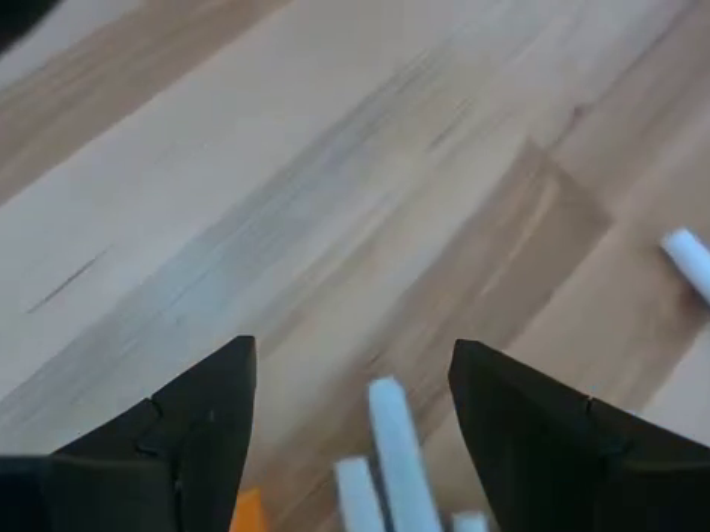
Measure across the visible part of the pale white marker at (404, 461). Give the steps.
True size ≈ 1.1 cm
Opposite edges: (380, 467), (421, 458)
Size in the image = √((421 - 380)² + (467 - 458)²) = 42 px
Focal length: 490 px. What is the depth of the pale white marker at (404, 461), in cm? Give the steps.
Distance from the camera = focal length × true size / size in the image = 490 × 1.1 / 42 = 12.8 cm
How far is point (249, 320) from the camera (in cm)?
13.9
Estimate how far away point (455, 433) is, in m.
0.140
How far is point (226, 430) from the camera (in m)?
0.081
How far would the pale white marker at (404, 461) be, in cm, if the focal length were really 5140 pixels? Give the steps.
Distance from the camera = focal length × true size / size in the image = 5140 × 1.1 / 42 = 134.6 cm
